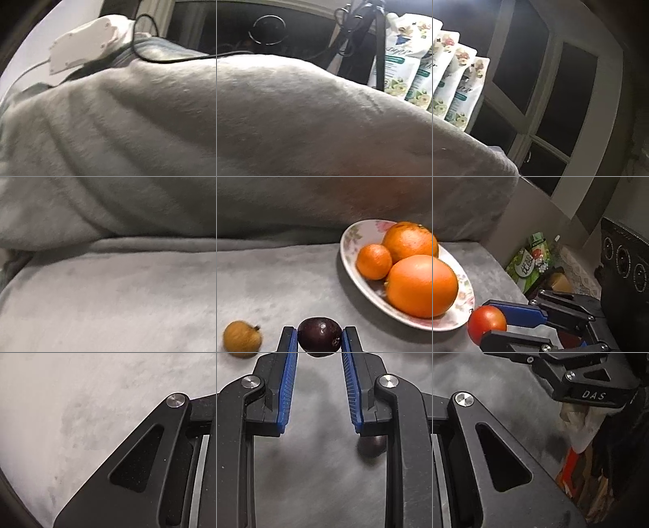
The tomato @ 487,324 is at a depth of 13.9 centimeters.
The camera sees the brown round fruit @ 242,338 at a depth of 16.9 centimeters.
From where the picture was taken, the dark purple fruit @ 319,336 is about 11.5 centimeters away.
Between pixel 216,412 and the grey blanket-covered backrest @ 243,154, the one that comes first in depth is pixel 216,412.
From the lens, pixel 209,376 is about 15.8 centimeters away.
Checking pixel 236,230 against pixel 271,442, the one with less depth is pixel 271,442.
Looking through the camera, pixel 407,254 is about 26.4 centimeters away.
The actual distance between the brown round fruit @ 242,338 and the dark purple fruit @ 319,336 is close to 7.9 centimeters.
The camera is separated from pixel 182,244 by 23.7 centimeters.
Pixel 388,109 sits 21.2 centimeters from the camera.
